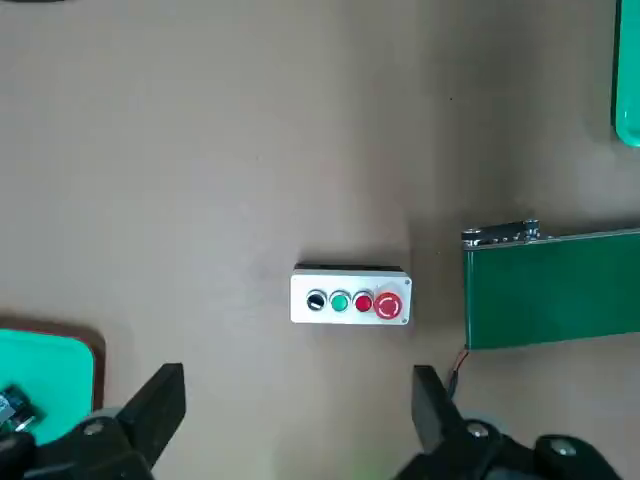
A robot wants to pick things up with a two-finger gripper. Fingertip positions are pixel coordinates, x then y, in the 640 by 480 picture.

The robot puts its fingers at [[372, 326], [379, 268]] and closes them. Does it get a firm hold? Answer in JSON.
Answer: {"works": true}

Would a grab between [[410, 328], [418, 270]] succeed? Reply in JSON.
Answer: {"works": false, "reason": "slips"}

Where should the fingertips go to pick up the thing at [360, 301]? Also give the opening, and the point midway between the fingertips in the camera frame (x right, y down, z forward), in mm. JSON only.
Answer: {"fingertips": [[358, 325], [363, 267]], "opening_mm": 87, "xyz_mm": [57, 74, 559]}

